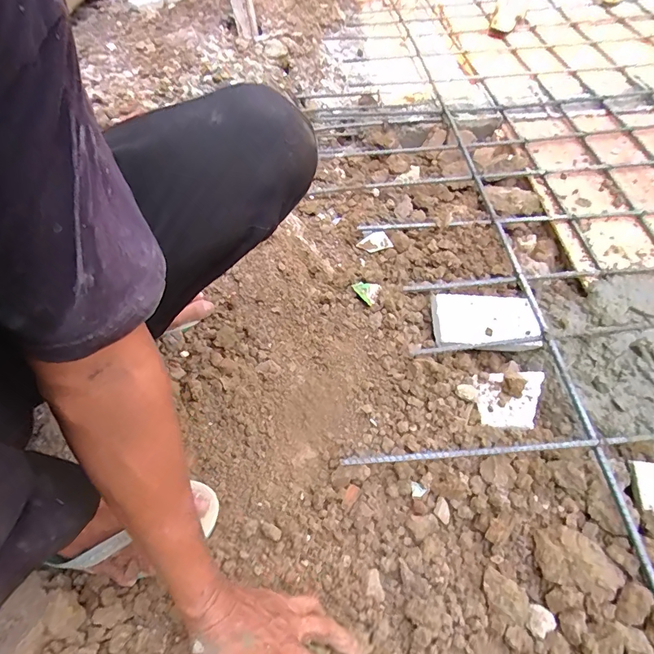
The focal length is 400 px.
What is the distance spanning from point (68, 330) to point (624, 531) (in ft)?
2.354

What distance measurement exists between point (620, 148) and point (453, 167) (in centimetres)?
42.9

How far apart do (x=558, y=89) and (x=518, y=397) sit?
0.949 meters

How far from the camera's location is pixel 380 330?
2.536 ft

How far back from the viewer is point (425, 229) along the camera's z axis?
0.883 m

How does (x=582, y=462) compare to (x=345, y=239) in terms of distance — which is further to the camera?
(x=345, y=239)

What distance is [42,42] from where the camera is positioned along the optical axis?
0.573 ft

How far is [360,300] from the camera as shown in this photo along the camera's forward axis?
31.19 inches

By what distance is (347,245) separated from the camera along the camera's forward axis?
2.987ft

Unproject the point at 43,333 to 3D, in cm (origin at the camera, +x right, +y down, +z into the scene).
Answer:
(-16.9, 0.4, 23.7)

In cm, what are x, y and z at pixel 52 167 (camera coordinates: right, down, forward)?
(-13.5, -7.8, 19.6)

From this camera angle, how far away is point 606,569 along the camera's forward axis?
534 millimetres

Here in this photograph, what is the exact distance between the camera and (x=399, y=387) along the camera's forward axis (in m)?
0.709

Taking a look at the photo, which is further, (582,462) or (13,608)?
(582,462)

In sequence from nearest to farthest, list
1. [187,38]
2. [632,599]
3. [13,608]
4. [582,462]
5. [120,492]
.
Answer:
[120,492] → [13,608] → [632,599] → [582,462] → [187,38]

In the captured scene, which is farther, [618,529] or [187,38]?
[187,38]

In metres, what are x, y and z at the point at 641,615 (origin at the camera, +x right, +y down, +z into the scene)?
(0.389, 0.357, 0.494)

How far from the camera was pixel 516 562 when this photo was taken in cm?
55.4

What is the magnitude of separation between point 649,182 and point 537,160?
24.8cm

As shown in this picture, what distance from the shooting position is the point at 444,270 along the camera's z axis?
84.7cm

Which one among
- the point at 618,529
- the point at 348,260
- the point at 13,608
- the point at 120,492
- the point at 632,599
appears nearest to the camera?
the point at 120,492

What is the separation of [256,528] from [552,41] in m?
1.626

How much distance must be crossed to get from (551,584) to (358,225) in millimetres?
724
